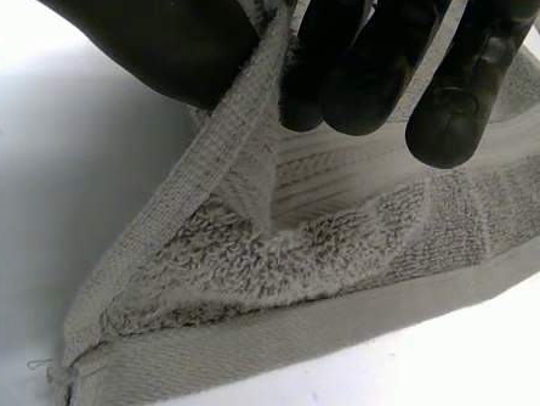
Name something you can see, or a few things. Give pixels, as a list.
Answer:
- towel (369, 233)

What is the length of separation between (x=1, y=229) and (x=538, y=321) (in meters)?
0.269

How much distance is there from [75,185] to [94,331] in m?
0.042

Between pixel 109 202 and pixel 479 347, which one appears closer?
pixel 109 202

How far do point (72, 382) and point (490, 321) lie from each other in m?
0.197

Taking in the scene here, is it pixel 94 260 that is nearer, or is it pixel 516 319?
pixel 94 260

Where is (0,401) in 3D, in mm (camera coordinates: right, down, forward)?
(-59, 44, 111)

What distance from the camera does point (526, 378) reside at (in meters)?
0.238

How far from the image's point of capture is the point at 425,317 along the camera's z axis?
0.203 meters

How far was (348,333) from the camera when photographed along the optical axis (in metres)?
0.173

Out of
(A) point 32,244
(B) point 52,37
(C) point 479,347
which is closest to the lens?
(A) point 32,244

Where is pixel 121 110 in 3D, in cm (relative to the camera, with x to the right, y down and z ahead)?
(-4.8, -3.0, 15.7)

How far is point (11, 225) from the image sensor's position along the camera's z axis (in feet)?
0.413

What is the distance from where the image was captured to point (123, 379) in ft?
0.410

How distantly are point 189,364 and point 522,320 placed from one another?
202mm

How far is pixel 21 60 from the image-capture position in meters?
0.144

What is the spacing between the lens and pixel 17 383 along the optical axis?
0.374 feet

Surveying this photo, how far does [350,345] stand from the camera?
0.570 feet
